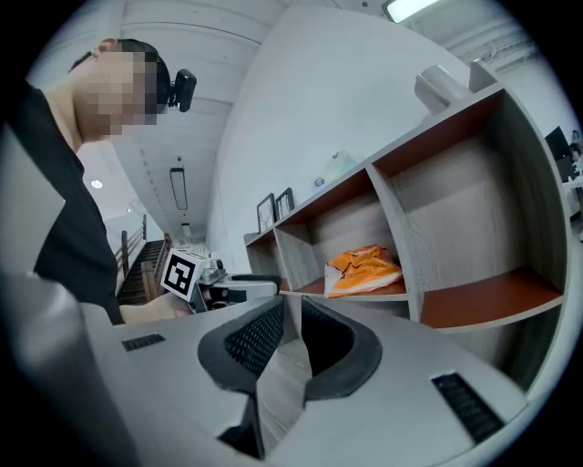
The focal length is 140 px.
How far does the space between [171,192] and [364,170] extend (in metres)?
3.179

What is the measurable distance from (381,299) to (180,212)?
12.956 feet

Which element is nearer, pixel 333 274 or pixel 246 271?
pixel 333 274

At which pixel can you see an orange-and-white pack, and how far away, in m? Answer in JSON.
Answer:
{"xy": [365, 270], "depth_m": 0.234}

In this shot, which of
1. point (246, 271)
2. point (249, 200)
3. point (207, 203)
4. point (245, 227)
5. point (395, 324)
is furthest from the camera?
point (207, 203)

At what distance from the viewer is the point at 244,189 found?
958mm

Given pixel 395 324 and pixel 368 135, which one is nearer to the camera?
pixel 395 324

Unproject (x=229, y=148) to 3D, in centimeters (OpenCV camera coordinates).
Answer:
(-65.6, -86.4, 124.8)

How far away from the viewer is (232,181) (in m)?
1.185

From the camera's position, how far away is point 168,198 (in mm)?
2213

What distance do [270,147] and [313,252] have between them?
0.564 metres

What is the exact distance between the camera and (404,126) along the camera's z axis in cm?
21.1

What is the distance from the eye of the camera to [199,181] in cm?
217.7

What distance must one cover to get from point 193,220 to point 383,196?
169.28 inches

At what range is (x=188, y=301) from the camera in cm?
16.6

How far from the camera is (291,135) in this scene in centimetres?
51.2

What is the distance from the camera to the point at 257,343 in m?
0.073

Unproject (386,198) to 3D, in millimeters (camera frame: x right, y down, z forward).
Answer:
(138, -47, 174)
